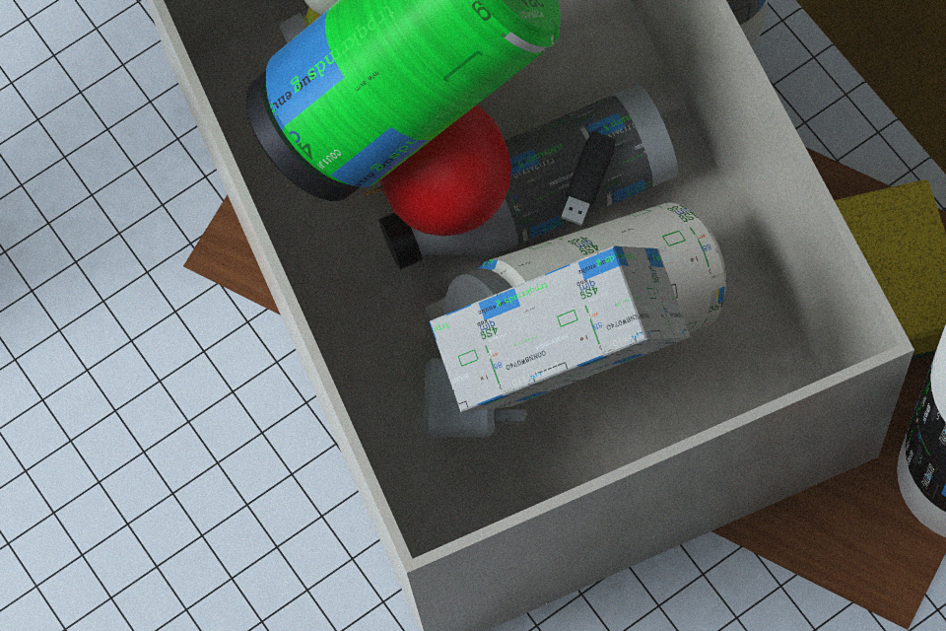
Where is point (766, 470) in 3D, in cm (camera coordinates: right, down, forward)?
(14.7, 7.8, 127.3)

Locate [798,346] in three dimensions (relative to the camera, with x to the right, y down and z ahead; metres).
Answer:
(0.176, 0.017, 1.368)

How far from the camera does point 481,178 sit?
4.226ft

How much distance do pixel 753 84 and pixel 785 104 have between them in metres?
0.17

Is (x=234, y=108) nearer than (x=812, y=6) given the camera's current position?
Yes

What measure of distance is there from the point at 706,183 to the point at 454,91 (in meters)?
0.24

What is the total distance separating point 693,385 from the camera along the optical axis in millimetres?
1363

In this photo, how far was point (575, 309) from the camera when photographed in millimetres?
1160

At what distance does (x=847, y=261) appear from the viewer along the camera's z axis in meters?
1.22

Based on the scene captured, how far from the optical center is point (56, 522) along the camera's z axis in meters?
1.36

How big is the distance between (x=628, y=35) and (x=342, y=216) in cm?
19.4

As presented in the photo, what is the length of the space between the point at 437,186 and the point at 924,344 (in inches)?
10.93

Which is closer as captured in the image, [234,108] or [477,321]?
[477,321]

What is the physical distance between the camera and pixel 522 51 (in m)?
1.20

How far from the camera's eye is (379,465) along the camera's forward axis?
1.36m

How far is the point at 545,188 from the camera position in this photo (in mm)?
1353

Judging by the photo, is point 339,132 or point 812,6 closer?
point 339,132
